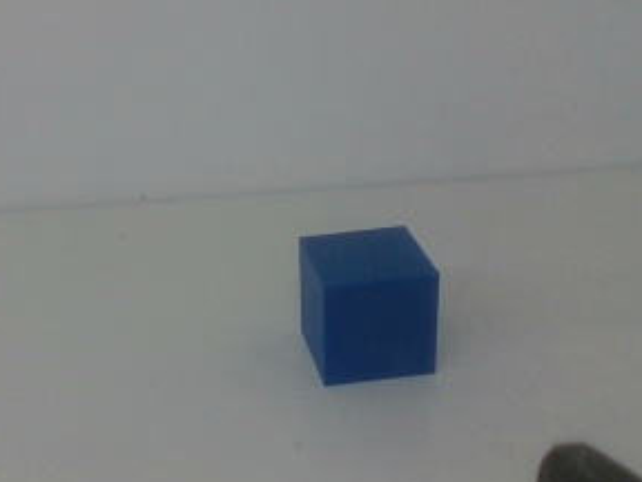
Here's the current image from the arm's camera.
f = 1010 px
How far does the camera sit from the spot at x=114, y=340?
49.1 cm
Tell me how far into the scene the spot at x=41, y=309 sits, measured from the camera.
52.2 cm
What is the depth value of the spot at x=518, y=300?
51.8 cm
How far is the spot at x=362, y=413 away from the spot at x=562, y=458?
32.2 cm
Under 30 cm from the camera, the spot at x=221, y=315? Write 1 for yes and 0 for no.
0
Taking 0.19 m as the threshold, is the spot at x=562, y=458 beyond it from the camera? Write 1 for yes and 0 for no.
0
